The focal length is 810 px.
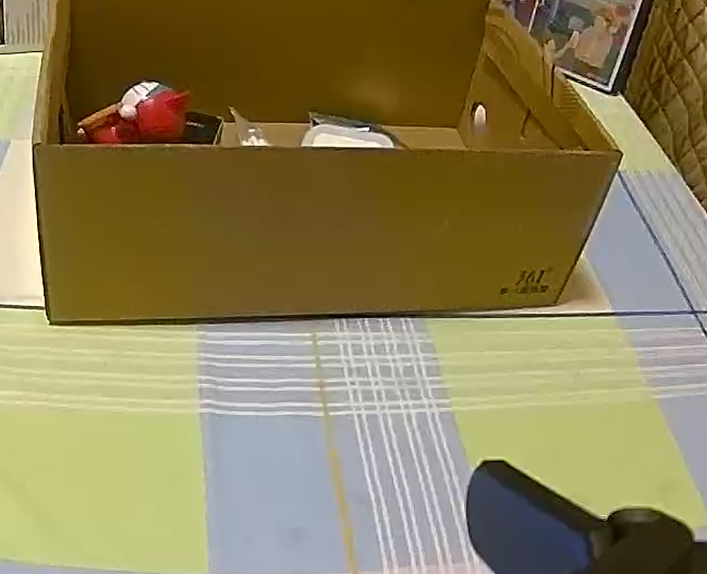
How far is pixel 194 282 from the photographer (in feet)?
1.471

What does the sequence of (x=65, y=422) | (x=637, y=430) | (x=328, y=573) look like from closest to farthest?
(x=328, y=573), (x=65, y=422), (x=637, y=430)

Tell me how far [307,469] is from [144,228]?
0.499 ft

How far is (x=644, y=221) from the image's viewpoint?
0.647 meters

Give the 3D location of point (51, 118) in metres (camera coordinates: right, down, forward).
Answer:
(-0.161, -0.092, 0.411)

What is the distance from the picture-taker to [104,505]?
1.226 feet

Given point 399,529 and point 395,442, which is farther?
point 395,442

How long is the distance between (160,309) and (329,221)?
111 mm

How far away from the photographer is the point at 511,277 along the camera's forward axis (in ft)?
1.679

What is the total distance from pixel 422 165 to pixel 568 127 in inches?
5.46

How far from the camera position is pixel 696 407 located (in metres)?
0.505

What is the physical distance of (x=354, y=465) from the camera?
424 millimetres

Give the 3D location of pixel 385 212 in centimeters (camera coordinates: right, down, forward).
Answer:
(1.8, -4.0, 44.4)

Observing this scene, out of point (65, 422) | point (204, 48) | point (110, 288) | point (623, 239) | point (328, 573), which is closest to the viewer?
point (328, 573)

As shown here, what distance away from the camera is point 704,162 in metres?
0.992

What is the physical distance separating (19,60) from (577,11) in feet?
1.737

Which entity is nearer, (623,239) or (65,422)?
(65,422)

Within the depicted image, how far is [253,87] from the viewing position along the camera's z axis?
60.3 centimetres

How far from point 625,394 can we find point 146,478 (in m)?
0.301

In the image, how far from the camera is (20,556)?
342 millimetres

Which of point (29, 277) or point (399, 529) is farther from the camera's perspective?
point (29, 277)

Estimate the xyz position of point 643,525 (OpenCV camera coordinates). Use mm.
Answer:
(38, 30, 97)

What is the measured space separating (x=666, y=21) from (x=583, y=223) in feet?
1.637
